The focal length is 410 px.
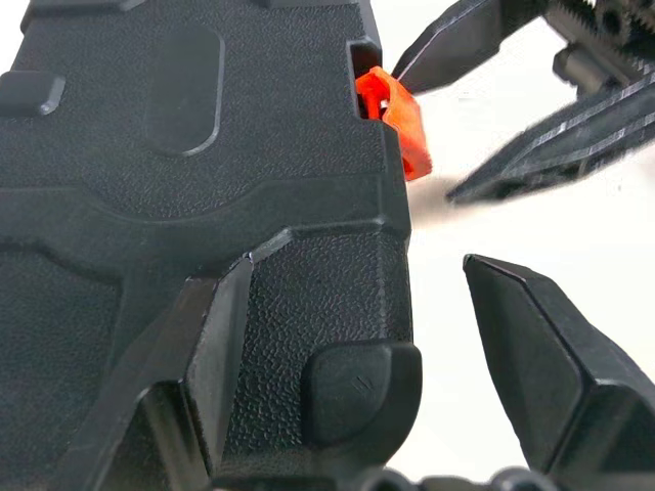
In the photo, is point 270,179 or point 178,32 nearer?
point 270,179

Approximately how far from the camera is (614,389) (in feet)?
0.192

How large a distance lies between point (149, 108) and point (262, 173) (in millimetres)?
46

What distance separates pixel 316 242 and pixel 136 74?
8.8 centimetres

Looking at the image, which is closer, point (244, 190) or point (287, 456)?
point (287, 456)

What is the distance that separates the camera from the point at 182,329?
0.067 m

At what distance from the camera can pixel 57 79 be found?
133mm

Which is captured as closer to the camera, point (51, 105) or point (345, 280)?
point (345, 280)

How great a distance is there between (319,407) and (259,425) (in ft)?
0.046

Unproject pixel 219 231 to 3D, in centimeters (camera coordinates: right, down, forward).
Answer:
(-2.9, -0.5, 10.9)

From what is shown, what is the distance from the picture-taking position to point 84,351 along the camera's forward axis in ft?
0.311

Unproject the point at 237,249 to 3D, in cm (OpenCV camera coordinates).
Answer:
(-2.3, 0.0, 10.6)

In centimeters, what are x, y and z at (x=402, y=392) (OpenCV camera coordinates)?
(1.7, 3.3, 9.3)

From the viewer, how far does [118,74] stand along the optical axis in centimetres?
13.5

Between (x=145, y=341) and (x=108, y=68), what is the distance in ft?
0.372

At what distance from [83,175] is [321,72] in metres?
0.081

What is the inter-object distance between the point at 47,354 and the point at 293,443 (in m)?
0.062

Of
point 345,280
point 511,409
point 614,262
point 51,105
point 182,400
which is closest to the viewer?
point 182,400

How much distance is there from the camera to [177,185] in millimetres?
116

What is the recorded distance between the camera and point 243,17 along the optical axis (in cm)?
14.8

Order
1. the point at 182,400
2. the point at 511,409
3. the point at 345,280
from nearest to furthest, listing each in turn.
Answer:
the point at 182,400 → the point at 511,409 → the point at 345,280

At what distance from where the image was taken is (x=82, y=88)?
13.2 cm

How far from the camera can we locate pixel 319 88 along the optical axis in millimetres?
133
